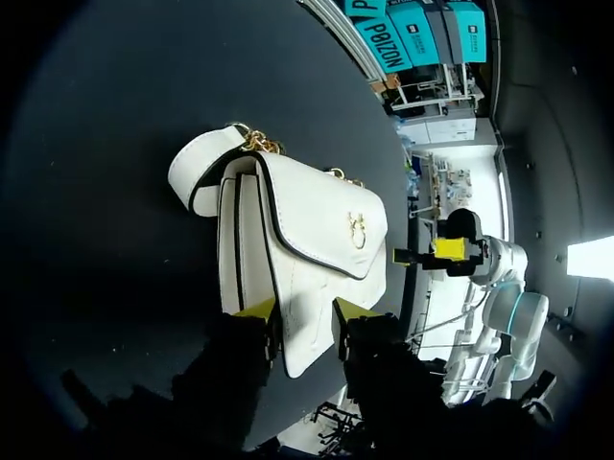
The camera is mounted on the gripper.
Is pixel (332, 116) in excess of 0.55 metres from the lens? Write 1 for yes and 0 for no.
0
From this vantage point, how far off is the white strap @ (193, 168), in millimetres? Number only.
87
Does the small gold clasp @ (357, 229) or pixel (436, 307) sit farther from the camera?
pixel (436, 307)
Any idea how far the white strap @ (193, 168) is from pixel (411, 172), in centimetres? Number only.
432.2
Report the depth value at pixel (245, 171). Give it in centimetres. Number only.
10.4
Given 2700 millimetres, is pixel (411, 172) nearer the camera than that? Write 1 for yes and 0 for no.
0
